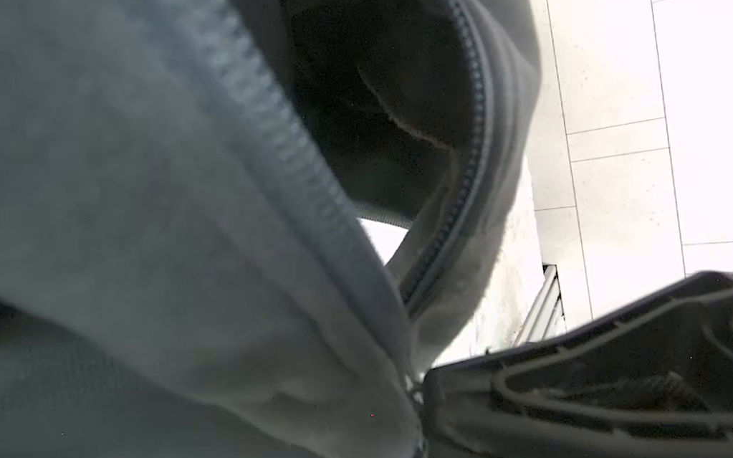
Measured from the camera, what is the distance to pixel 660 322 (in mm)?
96

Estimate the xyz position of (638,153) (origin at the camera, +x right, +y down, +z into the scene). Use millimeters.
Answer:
(366, -96, 625)

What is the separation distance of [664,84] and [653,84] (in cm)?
1.2

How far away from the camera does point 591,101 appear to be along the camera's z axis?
0.640 m

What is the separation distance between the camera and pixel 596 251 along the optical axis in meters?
0.685

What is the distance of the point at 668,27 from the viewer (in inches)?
22.65

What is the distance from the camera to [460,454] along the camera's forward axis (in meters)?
0.087

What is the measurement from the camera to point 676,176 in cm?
61.0

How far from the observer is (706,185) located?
0.594 m

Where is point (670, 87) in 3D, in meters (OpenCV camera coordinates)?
(0.390, -0.171, 0.589)

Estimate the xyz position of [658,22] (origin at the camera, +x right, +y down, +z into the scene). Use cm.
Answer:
(37.4, -24.7, 58.0)

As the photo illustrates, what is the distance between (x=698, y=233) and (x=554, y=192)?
18.4 cm

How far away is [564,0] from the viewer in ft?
2.058

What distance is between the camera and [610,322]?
98mm
